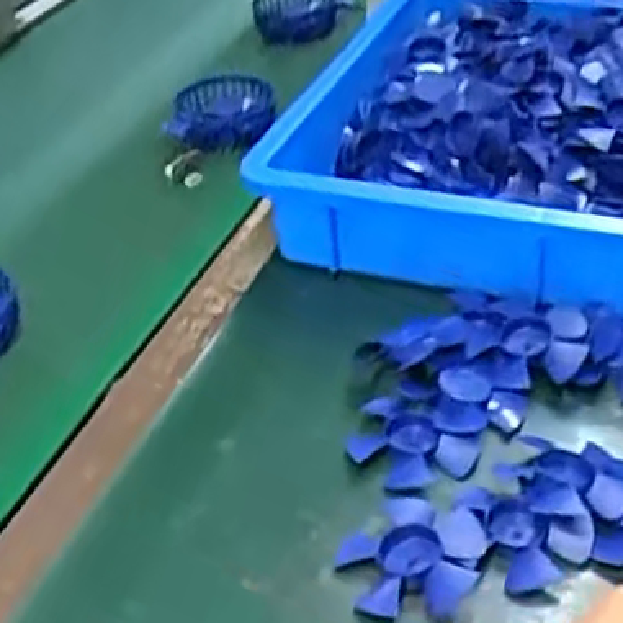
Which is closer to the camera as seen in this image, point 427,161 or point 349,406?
point 349,406

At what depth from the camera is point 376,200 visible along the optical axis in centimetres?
62.6

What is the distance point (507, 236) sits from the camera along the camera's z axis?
2.002ft

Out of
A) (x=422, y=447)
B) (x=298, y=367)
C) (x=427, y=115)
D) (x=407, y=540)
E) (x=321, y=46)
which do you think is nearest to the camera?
(x=407, y=540)

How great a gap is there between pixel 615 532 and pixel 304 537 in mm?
156

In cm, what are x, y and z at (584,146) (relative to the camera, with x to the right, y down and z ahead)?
(19.1, -11.6, 69.3)

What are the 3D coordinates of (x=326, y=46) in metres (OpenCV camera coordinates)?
(0.016, -0.287, 1.085)

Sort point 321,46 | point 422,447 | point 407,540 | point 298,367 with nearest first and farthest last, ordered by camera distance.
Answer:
point 407,540 → point 422,447 → point 298,367 → point 321,46

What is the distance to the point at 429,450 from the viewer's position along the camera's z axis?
54.9 centimetres

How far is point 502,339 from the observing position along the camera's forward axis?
1.954ft

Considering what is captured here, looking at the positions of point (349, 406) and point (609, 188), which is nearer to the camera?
point (349, 406)

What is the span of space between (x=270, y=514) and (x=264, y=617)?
6.6 centimetres

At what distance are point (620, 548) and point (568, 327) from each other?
0.503 ft

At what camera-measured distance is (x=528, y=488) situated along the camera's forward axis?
0.52 metres

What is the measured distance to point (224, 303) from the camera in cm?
67.9

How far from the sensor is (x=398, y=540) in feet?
1.62

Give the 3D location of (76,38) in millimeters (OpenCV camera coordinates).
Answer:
(-279, -324, 1196)

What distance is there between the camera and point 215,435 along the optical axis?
0.57 m

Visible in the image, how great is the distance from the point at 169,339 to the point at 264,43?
0.56 meters

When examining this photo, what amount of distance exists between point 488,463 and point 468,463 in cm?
1.2

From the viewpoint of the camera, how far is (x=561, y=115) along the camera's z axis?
2.351 ft

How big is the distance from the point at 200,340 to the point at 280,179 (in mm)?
117
